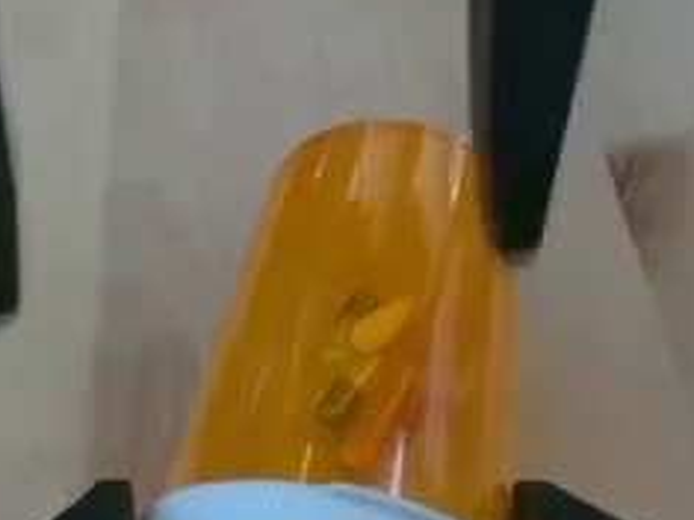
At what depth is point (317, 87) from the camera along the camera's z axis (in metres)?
0.200

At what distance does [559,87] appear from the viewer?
0.308ft

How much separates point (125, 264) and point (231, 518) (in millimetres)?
93

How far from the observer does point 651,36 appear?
0.199 m

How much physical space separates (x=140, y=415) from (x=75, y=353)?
0.061 ft

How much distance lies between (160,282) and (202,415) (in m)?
0.065

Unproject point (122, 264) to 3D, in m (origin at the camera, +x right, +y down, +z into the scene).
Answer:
(-0.042, 0.001, 0.174)

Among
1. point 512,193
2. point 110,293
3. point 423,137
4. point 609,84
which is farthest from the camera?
point 609,84

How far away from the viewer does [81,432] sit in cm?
15.1

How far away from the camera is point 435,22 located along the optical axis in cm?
20.9

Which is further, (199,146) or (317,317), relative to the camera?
(199,146)

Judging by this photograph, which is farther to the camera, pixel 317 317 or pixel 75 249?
pixel 75 249

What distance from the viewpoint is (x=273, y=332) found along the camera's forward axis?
11.0 cm

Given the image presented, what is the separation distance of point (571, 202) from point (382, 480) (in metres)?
0.093

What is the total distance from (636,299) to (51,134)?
0.394ft

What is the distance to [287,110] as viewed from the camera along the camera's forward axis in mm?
196

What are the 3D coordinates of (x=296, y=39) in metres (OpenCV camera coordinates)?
(-0.012, -0.047, 0.210)

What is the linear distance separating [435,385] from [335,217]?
0.090 feet

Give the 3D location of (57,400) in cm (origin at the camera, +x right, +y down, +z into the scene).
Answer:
(-4.9, 2.4, 15.6)

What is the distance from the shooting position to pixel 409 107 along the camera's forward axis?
19.3 cm

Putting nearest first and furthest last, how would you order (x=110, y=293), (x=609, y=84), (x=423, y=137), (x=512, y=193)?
(x=512, y=193) < (x=423, y=137) < (x=110, y=293) < (x=609, y=84)

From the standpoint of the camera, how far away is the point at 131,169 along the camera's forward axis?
190 mm
